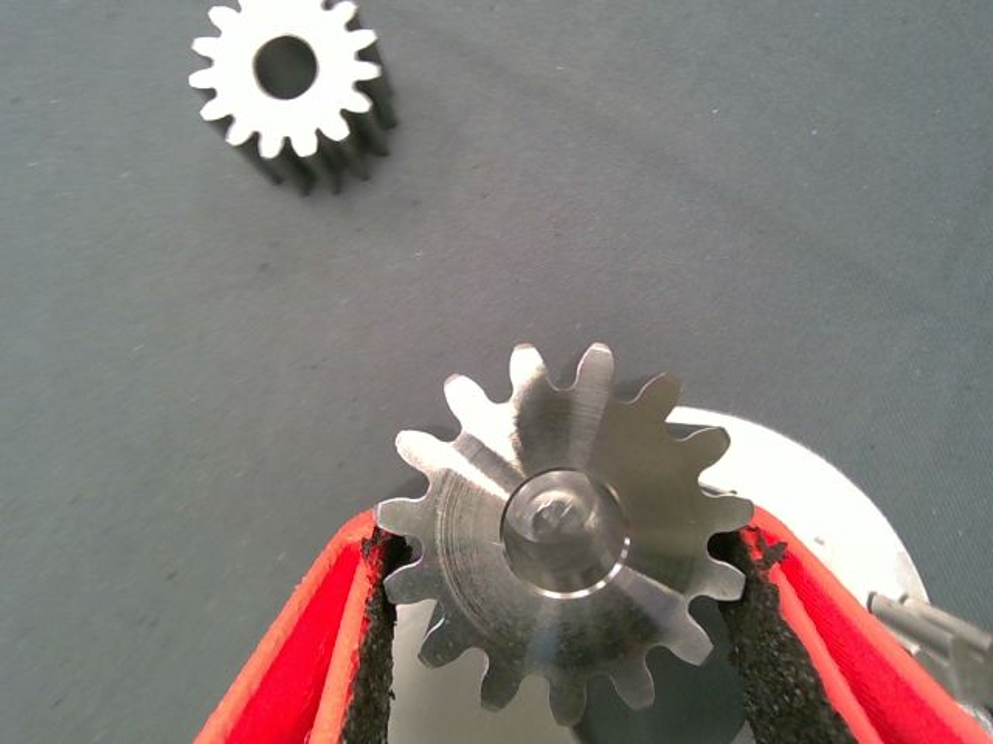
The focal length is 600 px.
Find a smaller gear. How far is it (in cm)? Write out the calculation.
Pixel: (295, 76)
Endpoints: (208, 96), (390, 96)
Size in the image = 390 - 208 = 182 px
True size ~ 4.0 cm
Depth = focal length * true size / size in the image = 600 * 4.0 / 182 = 13.2 cm
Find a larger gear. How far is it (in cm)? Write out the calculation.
Pixel: (563, 523)
Endpoints: (482, 697), (623, 402)
Size in the image = sqrt((623 - 482)**2 + (697 - 402)**2) = 327 px
True size ~ 4.3 cm
Depth = focal length * true size / size in the image = 600 * 4.3 / 327 = 7.9 cm
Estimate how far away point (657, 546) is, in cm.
7.8
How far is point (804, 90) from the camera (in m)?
0.155
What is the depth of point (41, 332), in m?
0.154
